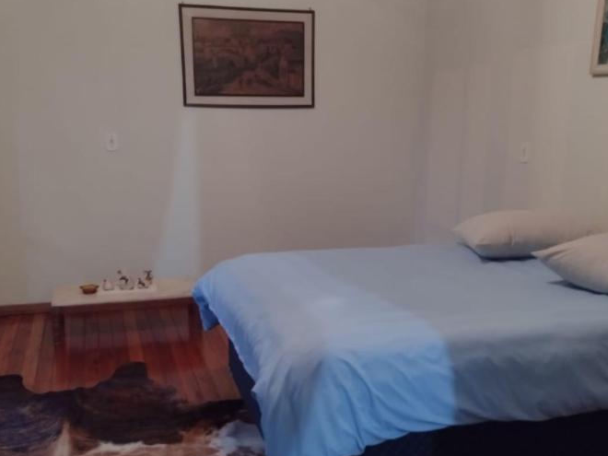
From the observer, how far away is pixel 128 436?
270 cm

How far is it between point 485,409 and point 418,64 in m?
3.29

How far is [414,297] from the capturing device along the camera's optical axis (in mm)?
2362

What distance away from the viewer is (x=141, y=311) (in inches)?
173

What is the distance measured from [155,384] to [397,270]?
1.31m

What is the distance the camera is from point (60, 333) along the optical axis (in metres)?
3.79

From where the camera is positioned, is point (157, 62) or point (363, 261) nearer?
point (363, 261)

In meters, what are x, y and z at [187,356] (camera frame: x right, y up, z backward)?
(-0.62, -0.69, -3.61)

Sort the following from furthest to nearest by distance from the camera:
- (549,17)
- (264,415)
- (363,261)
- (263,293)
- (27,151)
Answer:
(27,151)
(549,17)
(363,261)
(263,293)
(264,415)

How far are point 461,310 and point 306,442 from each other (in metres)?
0.70

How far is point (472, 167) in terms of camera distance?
4.23 meters

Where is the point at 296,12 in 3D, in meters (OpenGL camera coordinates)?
(-0.05, 1.38, -4.49)

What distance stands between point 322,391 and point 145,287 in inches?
95.6

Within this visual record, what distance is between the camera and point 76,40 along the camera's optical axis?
4138 mm

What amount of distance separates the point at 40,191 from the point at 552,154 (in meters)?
2.96

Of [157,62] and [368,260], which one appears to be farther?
[157,62]

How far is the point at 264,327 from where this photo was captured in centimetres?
220

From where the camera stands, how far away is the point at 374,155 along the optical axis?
4798 mm

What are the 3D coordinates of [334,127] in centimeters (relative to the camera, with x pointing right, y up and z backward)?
(21, 68, -469)

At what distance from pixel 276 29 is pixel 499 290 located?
104 inches

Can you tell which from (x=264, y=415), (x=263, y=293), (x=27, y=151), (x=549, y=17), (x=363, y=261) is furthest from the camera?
(x=27, y=151)

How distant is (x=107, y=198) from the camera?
4.32 m
